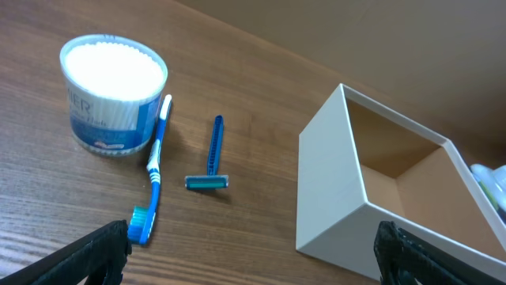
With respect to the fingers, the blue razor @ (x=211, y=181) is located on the left.
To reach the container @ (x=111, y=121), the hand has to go left.
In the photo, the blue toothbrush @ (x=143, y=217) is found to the left of the gripper.
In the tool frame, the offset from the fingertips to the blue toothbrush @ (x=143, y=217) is 3.7 inches left, 3.1 inches down and 3.8 inches forward.
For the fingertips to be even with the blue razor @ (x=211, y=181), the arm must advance 5.6 inches.
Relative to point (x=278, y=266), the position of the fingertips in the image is higher.
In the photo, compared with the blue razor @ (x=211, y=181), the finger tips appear lower.
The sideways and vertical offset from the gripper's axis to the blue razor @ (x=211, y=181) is 1.7 inches left and 3.0 inches down.
